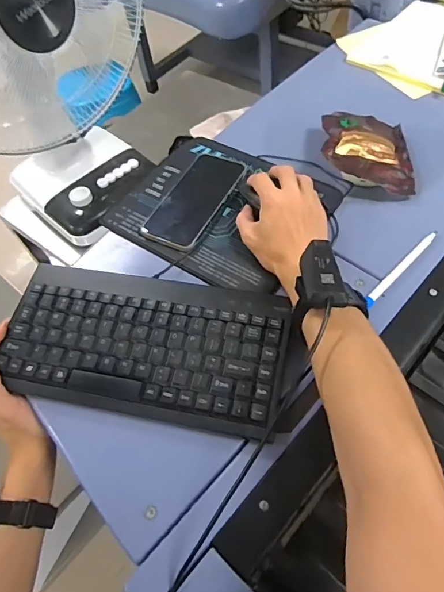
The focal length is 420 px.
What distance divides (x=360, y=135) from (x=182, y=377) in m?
0.40

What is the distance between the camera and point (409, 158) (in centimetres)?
55.5

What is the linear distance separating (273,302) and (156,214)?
202 millimetres

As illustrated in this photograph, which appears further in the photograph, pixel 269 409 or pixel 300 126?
pixel 300 126

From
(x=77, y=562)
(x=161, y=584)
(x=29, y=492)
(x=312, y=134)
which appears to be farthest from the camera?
(x=77, y=562)

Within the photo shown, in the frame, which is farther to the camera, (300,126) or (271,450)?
(300,126)

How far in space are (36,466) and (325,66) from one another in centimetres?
70.2

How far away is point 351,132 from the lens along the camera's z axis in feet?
1.85

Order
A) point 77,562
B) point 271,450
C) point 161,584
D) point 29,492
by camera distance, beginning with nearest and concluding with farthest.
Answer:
point 161,584 → point 271,450 → point 29,492 → point 77,562

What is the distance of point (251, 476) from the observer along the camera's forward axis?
36.5 cm

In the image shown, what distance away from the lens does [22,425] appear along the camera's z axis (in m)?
0.42

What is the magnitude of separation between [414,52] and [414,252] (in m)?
0.40

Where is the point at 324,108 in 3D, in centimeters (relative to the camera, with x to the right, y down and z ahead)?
(15.7, -28.6, 64.6)

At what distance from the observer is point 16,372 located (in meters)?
0.42

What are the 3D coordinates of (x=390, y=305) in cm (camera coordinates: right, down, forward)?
(17.7, 1.0, 44.4)

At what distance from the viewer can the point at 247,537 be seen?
342mm

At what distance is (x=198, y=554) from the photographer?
1.107 ft

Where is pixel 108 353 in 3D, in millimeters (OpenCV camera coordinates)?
(-112, 57, 419)

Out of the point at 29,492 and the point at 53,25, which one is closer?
the point at 29,492

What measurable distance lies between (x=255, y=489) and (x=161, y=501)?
8.1cm

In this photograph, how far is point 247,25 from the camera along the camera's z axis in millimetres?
1323

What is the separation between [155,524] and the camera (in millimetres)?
353

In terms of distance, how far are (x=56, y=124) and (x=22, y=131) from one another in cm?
7.3
